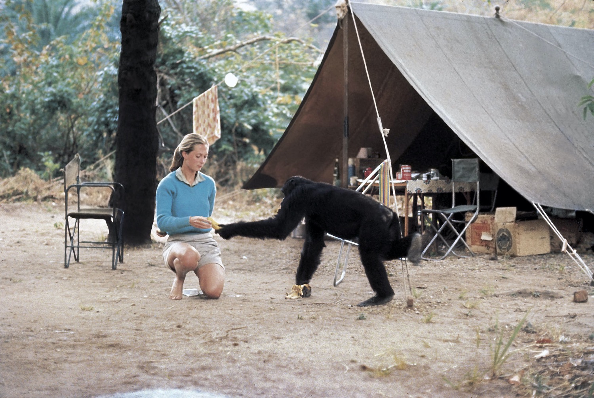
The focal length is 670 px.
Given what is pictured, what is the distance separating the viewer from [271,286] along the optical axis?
17.9 ft

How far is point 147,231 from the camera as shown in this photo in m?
7.31

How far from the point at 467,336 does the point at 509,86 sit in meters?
4.18

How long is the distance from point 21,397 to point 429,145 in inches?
276

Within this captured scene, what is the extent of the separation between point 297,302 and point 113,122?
9.62m

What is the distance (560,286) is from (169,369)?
351cm

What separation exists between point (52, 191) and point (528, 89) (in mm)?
8248

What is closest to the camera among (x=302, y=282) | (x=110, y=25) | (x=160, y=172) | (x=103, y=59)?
(x=302, y=282)

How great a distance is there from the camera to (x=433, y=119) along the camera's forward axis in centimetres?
873

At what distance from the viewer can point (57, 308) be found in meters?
4.39

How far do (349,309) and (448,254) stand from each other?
2.65 metres

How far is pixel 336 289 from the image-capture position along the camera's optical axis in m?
5.25

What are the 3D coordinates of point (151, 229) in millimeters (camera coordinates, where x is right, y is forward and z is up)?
(-1771, 8117, -372)

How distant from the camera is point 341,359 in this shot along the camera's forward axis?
3.28 metres

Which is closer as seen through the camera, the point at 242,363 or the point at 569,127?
the point at 242,363

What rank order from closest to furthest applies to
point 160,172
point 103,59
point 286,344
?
point 286,344
point 160,172
point 103,59

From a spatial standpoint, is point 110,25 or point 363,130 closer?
point 363,130

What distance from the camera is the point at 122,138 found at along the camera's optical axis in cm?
713

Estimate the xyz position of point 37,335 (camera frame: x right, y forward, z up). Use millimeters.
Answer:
(-1418, 3641, -746)

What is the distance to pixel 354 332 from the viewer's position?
382 centimetres

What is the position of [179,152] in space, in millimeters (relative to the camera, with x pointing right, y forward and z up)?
(-818, 4621, 325)

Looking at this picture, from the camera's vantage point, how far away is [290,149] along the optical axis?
8414 millimetres

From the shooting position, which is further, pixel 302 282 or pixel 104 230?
pixel 104 230
